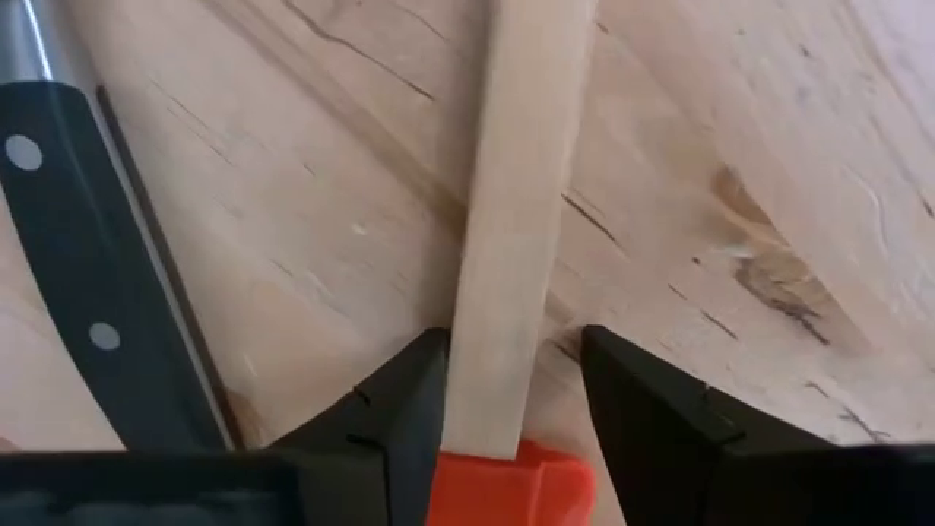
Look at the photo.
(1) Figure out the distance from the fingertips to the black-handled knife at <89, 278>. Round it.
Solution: Approximately 0.09 metres
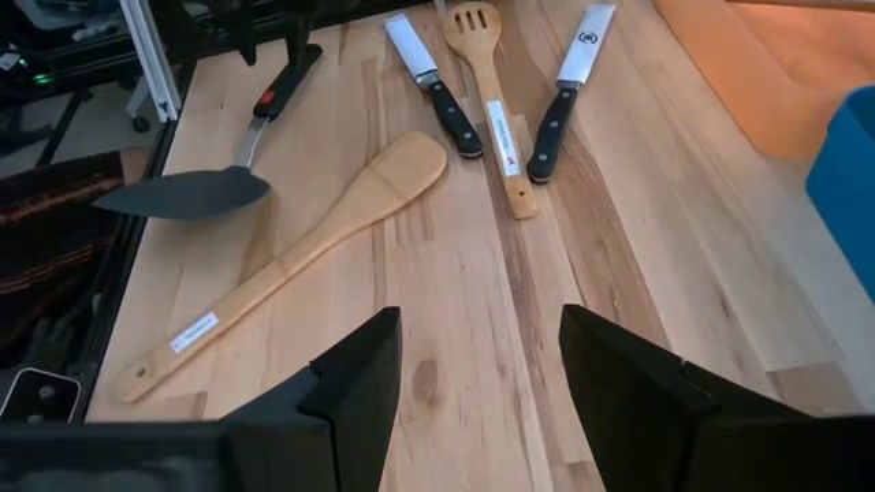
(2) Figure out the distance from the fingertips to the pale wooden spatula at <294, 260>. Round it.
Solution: Approximately 0.28 metres
